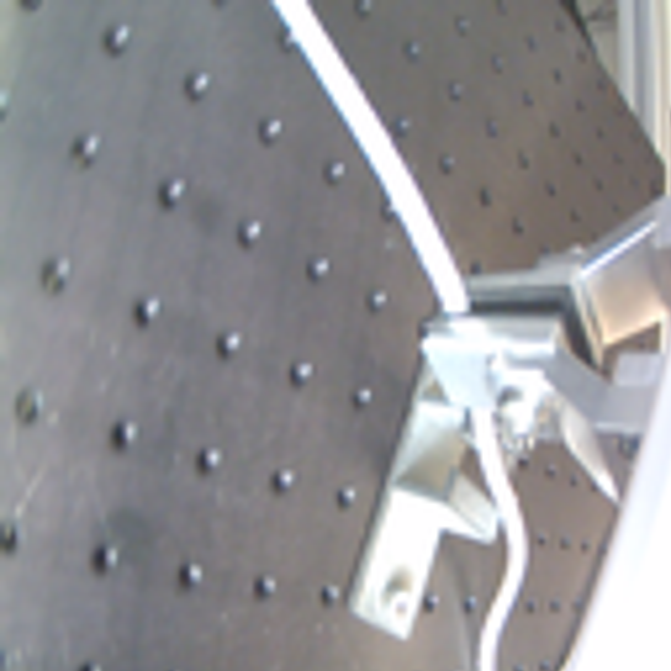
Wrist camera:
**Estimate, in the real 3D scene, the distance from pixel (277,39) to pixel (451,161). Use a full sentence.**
From pixel (277,39) to pixel (451,161) it is 81 millimetres.

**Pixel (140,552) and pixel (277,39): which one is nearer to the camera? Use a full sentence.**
Of the two, pixel (140,552) and pixel (277,39), the one nearest the camera is pixel (140,552).

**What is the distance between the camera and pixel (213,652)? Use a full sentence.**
The image puts pixel (213,652) at a depth of 152 millimetres.

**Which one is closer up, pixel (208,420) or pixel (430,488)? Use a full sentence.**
Comparing how far pixel (208,420) and pixel (430,488) are from the camera, the nearer is pixel (208,420).

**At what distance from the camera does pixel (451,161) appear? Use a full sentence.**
Pixel (451,161) appears at a camera distance of 213 millimetres.

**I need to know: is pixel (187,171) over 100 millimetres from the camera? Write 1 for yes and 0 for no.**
1

